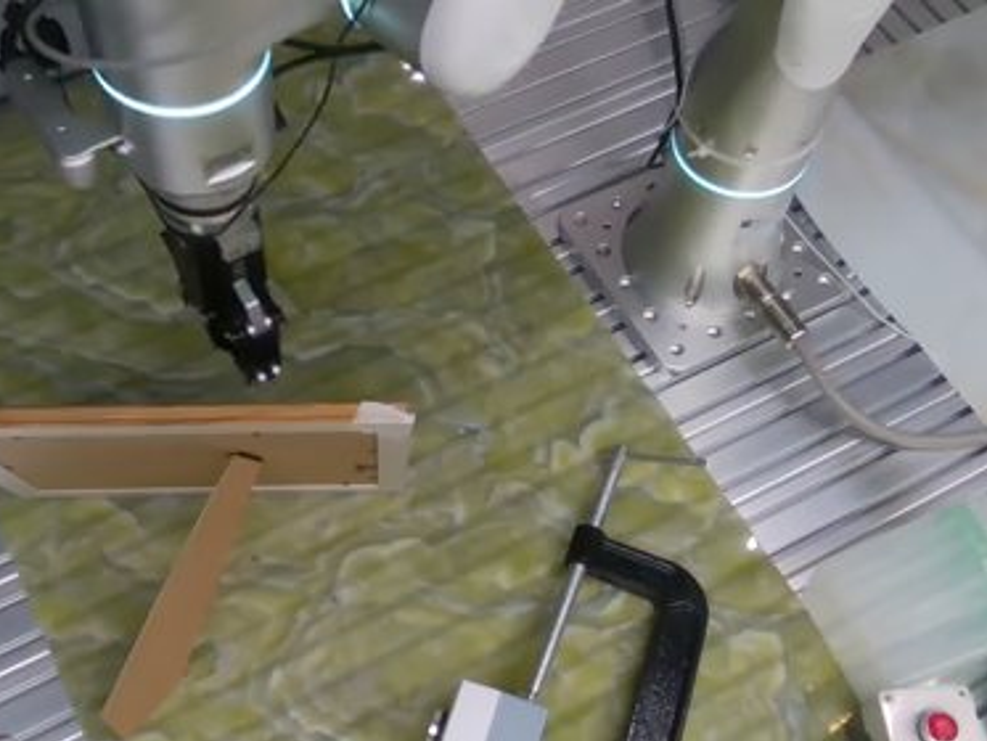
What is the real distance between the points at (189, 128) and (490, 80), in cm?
17.2
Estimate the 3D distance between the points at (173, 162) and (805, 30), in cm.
48.8
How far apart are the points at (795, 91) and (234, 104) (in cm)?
49.7
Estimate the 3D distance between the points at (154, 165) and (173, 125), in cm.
3.4
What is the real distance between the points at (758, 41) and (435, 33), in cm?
42.3
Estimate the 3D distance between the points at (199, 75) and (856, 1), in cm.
51.5
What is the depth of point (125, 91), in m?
0.668
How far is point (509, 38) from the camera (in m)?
0.639
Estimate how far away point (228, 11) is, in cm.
62.9
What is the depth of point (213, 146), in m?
0.704
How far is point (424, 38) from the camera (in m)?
0.625
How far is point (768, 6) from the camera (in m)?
0.905
